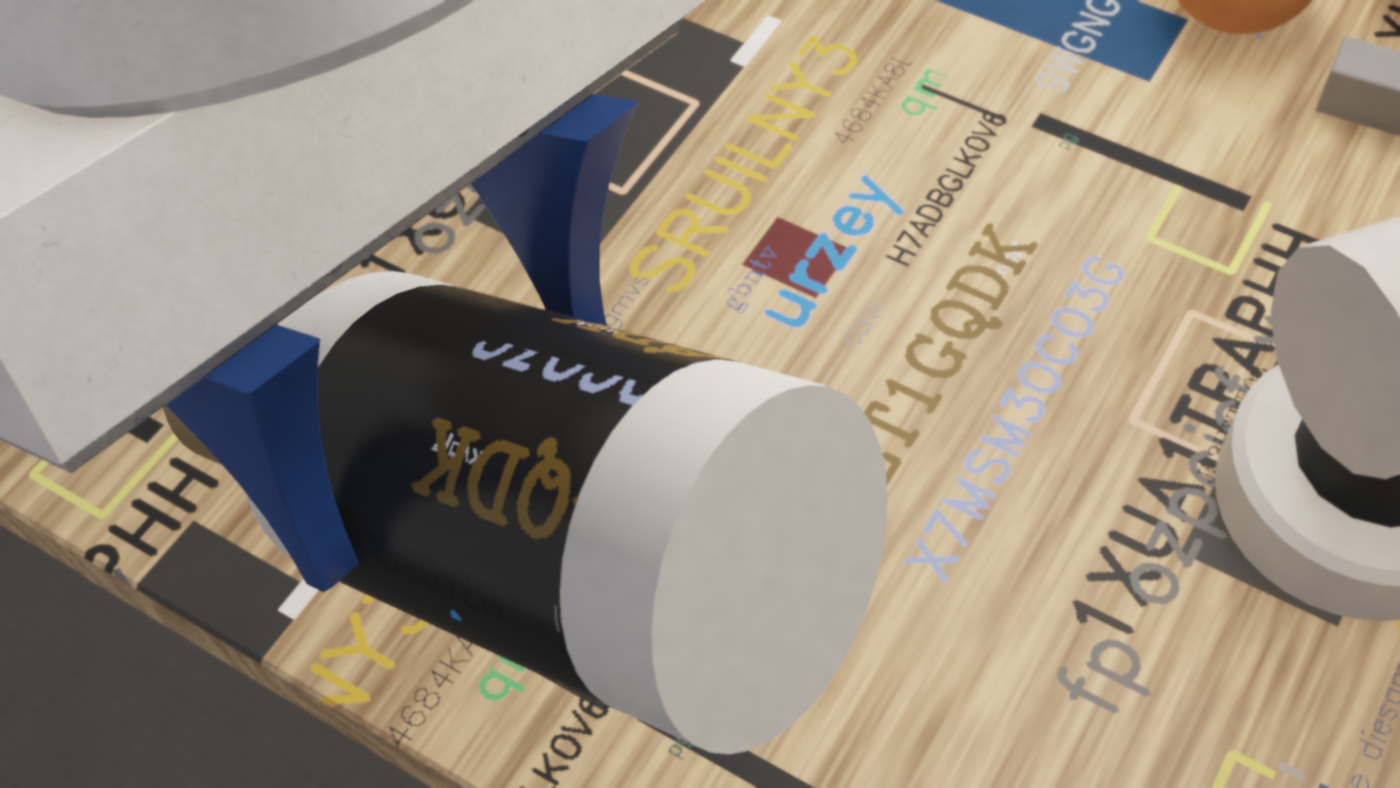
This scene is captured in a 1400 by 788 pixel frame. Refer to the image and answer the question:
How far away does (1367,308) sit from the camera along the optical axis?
0.515m

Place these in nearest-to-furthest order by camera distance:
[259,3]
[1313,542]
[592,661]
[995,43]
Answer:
[259,3] < [592,661] < [1313,542] < [995,43]

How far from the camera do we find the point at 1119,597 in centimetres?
62.0

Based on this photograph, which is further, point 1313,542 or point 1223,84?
point 1223,84

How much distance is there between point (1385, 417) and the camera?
523 millimetres

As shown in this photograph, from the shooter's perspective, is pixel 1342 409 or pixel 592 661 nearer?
pixel 592 661

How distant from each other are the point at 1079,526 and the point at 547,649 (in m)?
0.460

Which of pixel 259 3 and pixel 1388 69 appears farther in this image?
pixel 1388 69

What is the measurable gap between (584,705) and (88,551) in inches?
8.12

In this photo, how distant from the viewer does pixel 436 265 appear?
71.7 centimetres

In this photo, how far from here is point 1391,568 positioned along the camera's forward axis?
0.585m

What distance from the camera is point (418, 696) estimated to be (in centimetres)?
60.3

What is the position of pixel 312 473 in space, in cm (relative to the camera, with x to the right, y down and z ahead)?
(-5.1, 1.0, 21.5)

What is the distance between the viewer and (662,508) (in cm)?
19.2

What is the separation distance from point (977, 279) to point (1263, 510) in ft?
0.537

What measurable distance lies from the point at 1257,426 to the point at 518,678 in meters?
0.291

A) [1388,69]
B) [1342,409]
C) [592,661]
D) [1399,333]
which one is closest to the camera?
[592,661]

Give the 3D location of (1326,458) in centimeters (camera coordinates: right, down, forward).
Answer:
(22.3, 2.3, 58.9)

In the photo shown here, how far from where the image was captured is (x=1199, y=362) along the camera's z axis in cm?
67.9

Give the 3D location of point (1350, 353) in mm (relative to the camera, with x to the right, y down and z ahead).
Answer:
(209, -13, 531)

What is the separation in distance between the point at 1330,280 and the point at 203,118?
0.435 m

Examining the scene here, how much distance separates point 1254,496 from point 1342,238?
0.375ft

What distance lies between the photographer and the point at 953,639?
61.1 cm
